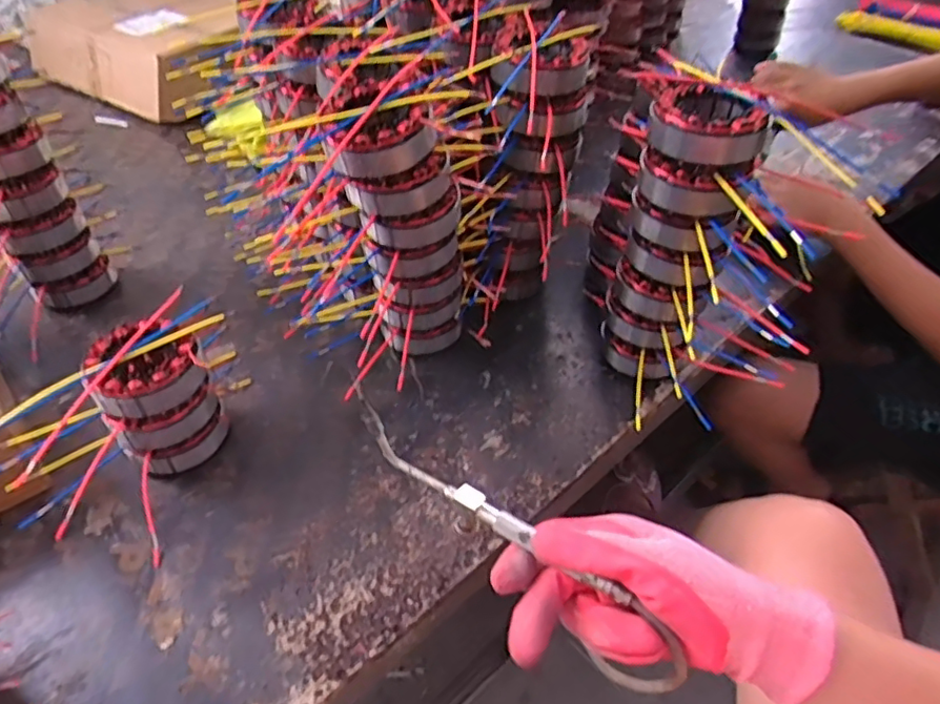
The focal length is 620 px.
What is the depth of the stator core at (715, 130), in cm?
48.0
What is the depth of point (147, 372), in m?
0.485
